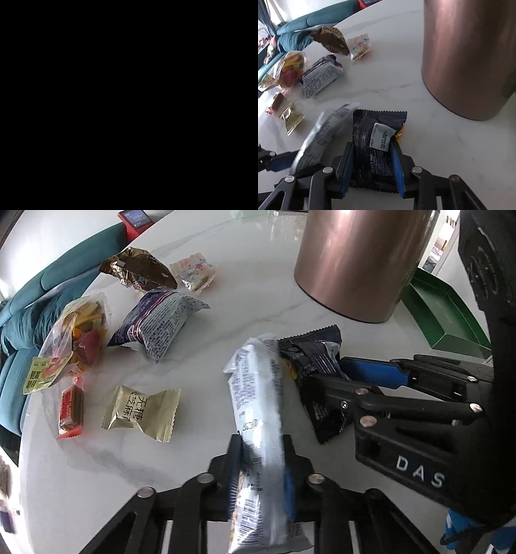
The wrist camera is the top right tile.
Between the dark packet at pixel [376, 139] and point [270, 53], how far is it?
(A) 583.3 cm
(B) 265.1 cm
(C) 178.7 cm
(D) 393.2 cm
B
How far from the camera would you say the dark packet at pixel [376, 139] is?
(A) 5.3 cm
(B) 11.4 cm
B
What depth does the camera see point [275, 139] at?
(A) 9.2 cm
(B) 15.8 cm
(C) 5.3 cm
(D) 3.1 cm
B
Compare point [339, 111] with point [397, 164]: which one is closer to the camera?
(A) point [397, 164]
(B) point [339, 111]
A
How much distance separates the camera from point [270, 53]?
(A) 147.8 cm
(B) 79.5 cm
A
Say the depth of point [270, 48].
(A) 362.5 cm
(B) 148.0 cm
(C) 231.6 cm
B
